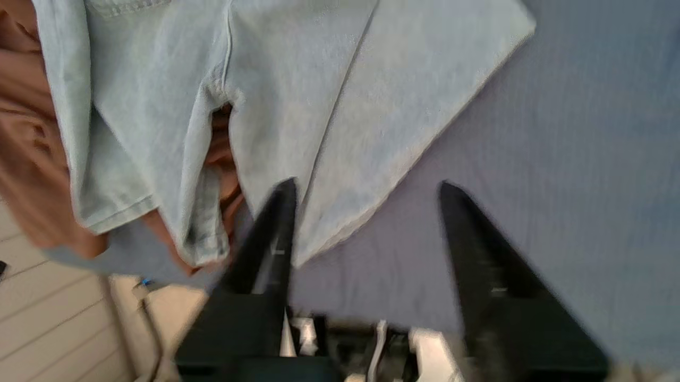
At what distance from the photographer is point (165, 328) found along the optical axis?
57.01 inches

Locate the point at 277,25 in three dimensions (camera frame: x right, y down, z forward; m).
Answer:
(-0.054, -0.139, 0.288)

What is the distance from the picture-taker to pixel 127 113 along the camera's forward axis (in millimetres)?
357

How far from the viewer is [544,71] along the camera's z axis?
264 millimetres

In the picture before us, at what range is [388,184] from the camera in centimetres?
30.0

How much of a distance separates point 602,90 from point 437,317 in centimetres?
24.8

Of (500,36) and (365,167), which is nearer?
(500,36)

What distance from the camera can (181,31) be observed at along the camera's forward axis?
31.3cm

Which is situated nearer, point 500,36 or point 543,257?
point 500,36

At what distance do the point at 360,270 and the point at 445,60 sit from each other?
227mm

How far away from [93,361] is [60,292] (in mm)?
336

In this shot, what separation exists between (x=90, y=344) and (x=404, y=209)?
1.67 metres

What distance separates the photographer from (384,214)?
0.34 meters

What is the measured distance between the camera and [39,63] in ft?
1.26

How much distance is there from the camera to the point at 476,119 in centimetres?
28.6

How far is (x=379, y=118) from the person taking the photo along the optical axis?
0.30 meters

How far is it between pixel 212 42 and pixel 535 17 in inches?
10.40

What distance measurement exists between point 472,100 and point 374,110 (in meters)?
0.08

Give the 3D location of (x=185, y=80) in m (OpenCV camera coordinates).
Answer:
(-0.148, -0.104, 0.323)

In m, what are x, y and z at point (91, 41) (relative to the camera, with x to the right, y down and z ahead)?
(-0.247, -0.148, 0.336)
